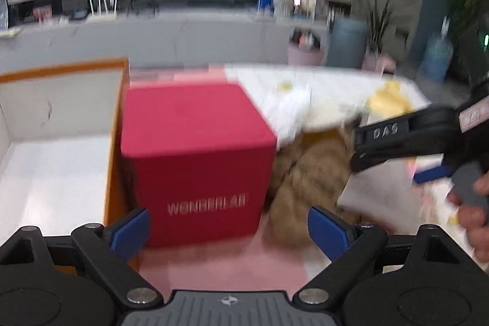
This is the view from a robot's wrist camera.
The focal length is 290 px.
* **camera depth of the red box @ x=198, y=148:** 0.201 metres
* **breadth of the red box @ x=198, y=148:** 0.109 metres
* **the orange-rimmed box @ x=30, y=150 depth (from camera):** 0.354 metres
